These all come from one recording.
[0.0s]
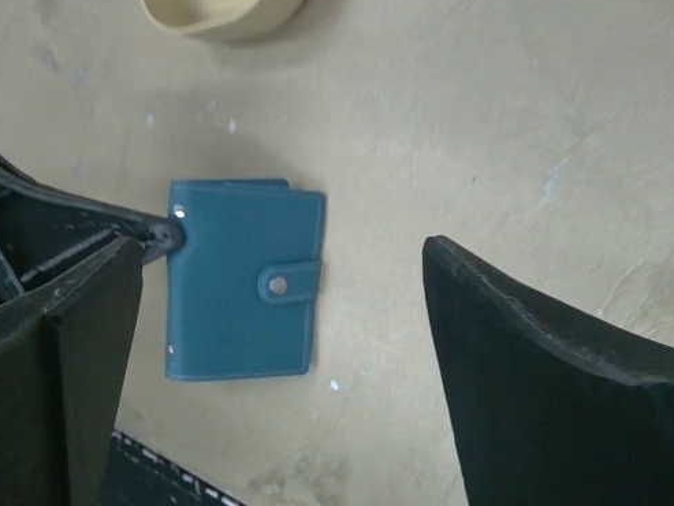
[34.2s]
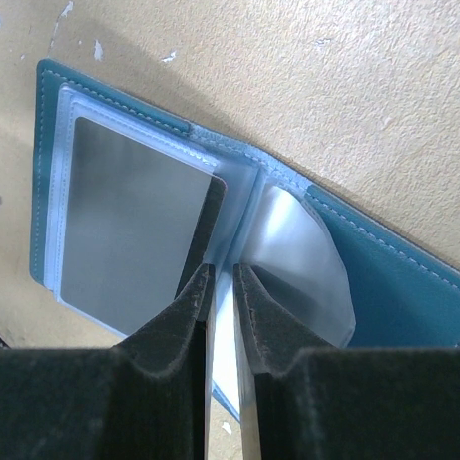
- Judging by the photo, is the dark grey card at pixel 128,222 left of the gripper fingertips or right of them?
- left
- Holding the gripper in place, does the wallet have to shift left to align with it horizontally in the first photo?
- no
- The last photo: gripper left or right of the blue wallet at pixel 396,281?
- left
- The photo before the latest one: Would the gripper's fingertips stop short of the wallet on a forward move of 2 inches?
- yes
